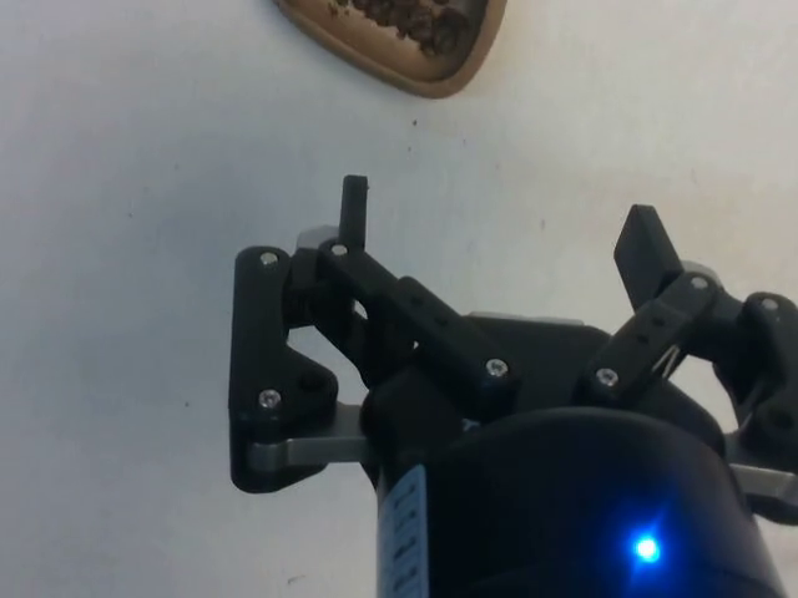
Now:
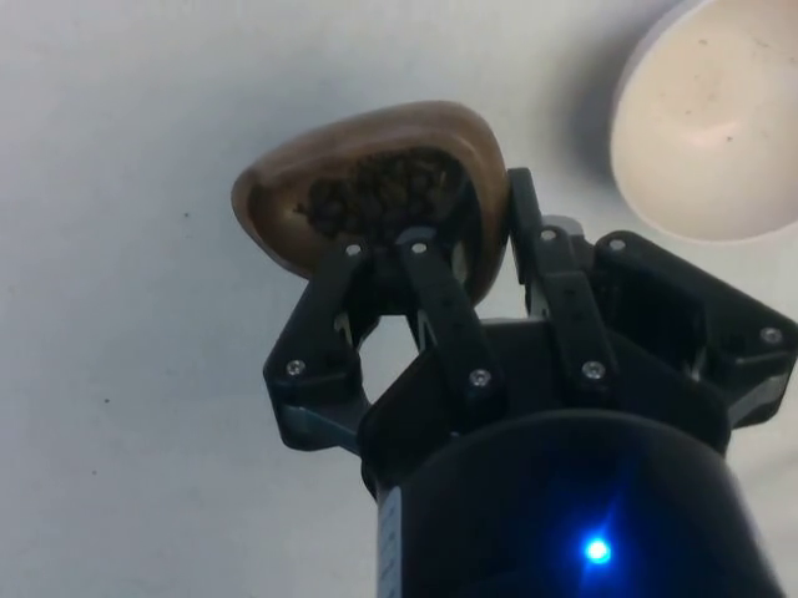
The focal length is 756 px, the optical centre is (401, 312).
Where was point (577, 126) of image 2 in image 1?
out of view
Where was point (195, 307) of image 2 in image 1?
[379, 228]
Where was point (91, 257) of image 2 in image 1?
[286, 144]
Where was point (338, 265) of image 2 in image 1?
moved
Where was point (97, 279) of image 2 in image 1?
[283, 172]
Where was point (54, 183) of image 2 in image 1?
[279, 44]
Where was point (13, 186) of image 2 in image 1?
[229, 35]
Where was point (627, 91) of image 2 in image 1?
out of view
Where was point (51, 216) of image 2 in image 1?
[260, 83]
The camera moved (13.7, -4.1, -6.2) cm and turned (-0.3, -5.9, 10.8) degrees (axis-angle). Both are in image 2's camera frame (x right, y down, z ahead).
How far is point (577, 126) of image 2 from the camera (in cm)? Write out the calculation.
Match in image 1: out of view, so can't triangulate
Depth by eye ≈ 37.2 cm
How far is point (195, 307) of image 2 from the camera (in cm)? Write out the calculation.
Match in image 1: (379, 228)
Lens distortion: small
With the camera's turn undone = (379, 228) rotated by (0.3, 5.9, -10.8) degrees = (441, 222)
Shift in x = 441 - 195 = 246 px
Pixels from centre = 441 - 401 = 40 px
Depth = (focal length × move right - pixels from centre × move ahead) / shift = (756 × 13.7 - 40 × (-6.2)) / 246 = (10357.2 - (-248)) / 246 = 10605.2 / 246 = 43.1 cm
